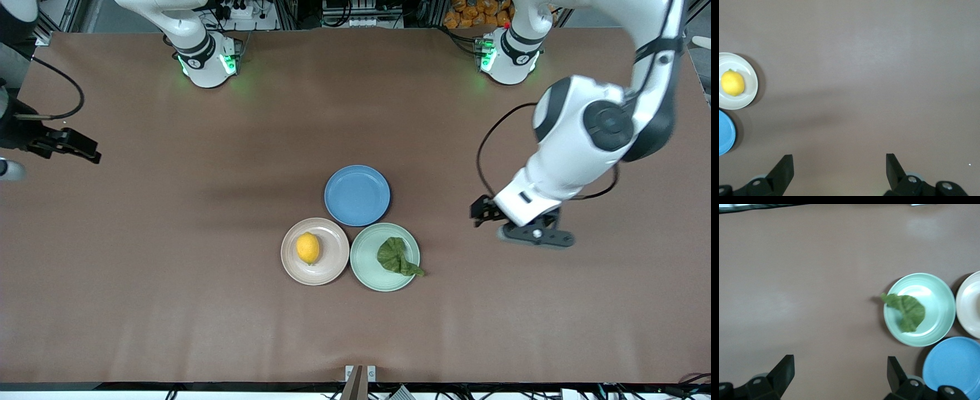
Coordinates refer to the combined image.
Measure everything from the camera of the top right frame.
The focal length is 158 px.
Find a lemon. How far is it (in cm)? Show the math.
Position in the image: (733, 83)
Endpoints: (724, 91), (740, 75)
Apparent size = √((740 - 724)² + (91 - 75)²) = 23 px
Real size ≈ 7.2 cm
Distance from the camera = focal length × real size / apparent size = 158 × 7.2 / 23 = 49.5 cm
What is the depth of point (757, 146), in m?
0.61
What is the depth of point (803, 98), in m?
0.58
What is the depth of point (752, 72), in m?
0.55
